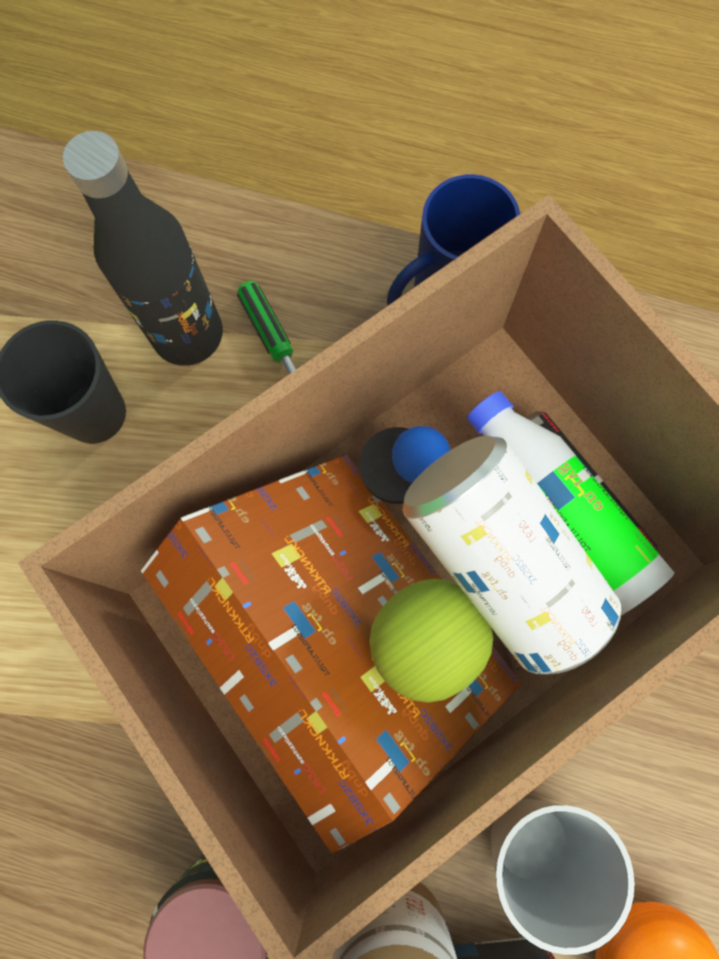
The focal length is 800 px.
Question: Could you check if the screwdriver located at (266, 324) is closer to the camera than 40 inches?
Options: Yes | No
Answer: Yes

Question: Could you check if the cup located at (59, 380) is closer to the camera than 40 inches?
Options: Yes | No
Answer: Yes

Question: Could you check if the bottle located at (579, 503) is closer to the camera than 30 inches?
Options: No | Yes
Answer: Yes

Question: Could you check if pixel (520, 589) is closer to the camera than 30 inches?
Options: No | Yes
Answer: Yes

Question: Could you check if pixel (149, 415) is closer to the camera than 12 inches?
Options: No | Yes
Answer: No

